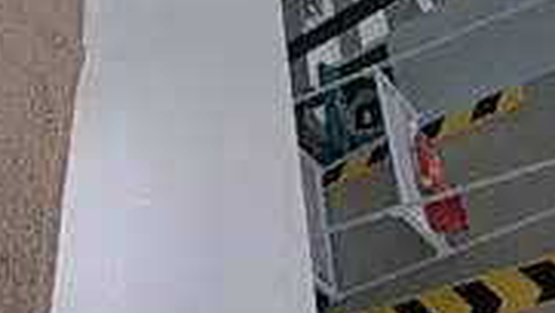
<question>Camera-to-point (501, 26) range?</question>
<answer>2.49 m</answer>
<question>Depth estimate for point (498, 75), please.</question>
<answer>2.42 m</answer>
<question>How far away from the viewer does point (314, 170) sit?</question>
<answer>2.54 m</answer>
